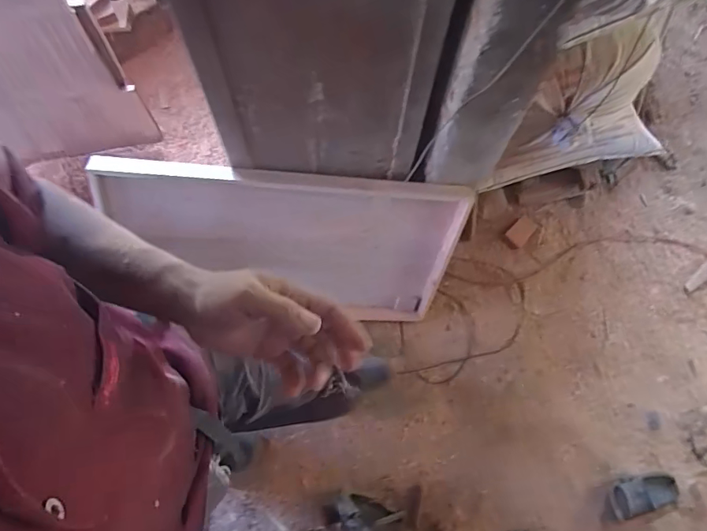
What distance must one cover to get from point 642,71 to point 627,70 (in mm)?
53

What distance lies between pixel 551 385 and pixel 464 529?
1.862ft

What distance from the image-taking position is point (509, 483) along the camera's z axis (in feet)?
4.611

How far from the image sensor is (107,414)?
27.7 centimetres

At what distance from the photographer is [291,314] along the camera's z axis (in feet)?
1.123

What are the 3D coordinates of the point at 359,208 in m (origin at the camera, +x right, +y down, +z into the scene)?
(0.013, -0.149, 1.219)

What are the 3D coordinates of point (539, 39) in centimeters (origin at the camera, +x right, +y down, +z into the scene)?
(31.2, -37.8, 79.3)

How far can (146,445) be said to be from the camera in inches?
12.77

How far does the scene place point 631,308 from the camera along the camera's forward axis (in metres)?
1.754

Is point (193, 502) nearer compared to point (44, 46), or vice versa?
point (193, 502)

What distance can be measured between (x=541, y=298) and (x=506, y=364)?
0.301 metres

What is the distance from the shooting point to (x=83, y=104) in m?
1.460

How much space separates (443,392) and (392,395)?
0.644 feet

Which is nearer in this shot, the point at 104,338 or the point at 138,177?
the point at 104,338

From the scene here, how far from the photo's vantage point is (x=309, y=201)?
1179mm

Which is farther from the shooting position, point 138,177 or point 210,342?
point 138,177

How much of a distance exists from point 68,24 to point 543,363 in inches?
71.20

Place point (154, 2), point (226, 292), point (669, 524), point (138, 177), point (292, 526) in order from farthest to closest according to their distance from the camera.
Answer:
point (154, 2) → point (669, 524) → point (292, 526) → point (138, 177) → point (226, 292)

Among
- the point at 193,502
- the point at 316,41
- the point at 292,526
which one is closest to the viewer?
the point at 193,502

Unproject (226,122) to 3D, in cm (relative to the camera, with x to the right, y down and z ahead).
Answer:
(-29.7, -33.0, 106.3)

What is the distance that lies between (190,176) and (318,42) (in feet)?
1.458

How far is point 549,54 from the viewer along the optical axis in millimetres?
838

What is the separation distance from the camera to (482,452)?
144.7 centimetres
